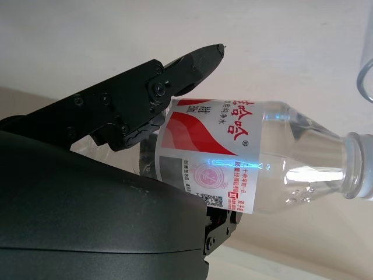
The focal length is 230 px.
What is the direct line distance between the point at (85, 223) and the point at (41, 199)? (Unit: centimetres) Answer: 1.1
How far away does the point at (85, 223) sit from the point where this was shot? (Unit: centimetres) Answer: 5.4
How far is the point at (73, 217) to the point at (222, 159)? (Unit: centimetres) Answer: 5.8
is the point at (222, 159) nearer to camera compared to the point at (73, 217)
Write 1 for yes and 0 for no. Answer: 0
